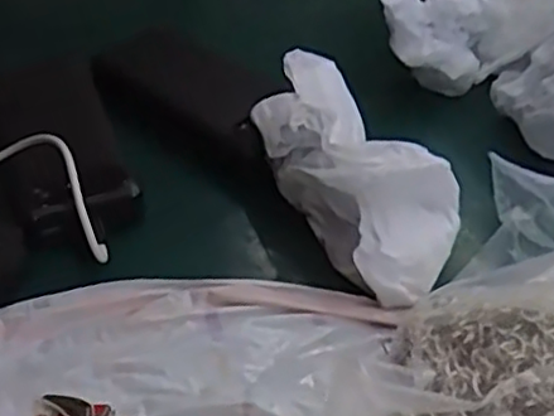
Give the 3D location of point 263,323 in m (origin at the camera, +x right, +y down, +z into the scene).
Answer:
(-0.007, 0.059, 0.394)

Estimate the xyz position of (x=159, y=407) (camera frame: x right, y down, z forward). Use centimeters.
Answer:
(-5.5, 9.3, 35.7)

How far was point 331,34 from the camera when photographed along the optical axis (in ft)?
2.010

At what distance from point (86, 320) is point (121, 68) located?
0.234 meters

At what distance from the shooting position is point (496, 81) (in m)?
0.532

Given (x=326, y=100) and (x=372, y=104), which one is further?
(x=372, y=104)

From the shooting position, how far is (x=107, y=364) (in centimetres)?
36.8

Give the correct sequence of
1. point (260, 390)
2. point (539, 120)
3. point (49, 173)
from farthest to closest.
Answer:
1. point (539, 120)
2. point (49, 173)
3. point (260, 390)

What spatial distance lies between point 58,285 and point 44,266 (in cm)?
1.3

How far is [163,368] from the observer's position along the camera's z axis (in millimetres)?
370

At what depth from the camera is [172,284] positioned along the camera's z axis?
1.331ft

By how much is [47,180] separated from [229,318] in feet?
0.424

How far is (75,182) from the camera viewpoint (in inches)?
15.85

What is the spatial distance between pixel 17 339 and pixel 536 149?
33.5cm

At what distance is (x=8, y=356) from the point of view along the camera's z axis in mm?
372

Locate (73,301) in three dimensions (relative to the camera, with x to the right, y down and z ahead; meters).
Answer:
(-0.105, 0.049, 0.395)

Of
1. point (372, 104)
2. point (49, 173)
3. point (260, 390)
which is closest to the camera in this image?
point (260, 390)

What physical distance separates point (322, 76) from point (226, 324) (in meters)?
0.150

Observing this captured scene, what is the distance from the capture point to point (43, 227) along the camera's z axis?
0.422 metres

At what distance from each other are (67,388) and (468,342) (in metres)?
0.190

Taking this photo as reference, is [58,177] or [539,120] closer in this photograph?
[58,177]

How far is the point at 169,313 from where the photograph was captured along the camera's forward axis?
39.0cm
